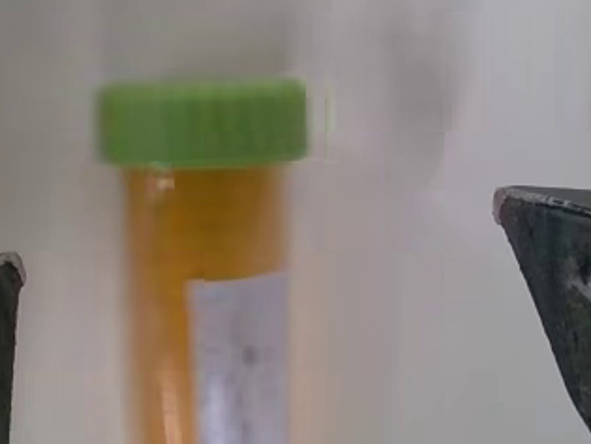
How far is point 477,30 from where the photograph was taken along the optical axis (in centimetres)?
14.1

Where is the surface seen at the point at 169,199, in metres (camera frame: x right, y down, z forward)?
(-0.020, -0.004, 0.116)

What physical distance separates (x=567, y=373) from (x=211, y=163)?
0.179 feet

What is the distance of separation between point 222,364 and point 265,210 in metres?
0.026

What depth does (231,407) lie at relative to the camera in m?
0.121

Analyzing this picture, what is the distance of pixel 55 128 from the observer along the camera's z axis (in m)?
0.127

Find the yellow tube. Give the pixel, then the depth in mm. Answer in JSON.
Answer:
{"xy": [205, 315], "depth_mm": 118}

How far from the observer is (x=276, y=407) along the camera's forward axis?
0.125 m

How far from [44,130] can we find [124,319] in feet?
0.124

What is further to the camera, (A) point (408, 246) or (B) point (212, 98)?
(A) point (408, 246)

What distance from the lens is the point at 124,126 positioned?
0.362 feet

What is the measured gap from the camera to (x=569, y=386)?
3.68 inches

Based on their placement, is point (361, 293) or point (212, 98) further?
point (361, 293)

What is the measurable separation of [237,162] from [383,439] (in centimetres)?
6.9

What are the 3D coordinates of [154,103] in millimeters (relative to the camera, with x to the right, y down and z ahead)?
(-21, -17, 108)

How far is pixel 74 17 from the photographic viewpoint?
0.411 ft

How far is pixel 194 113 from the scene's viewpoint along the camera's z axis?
10.7 centimetres
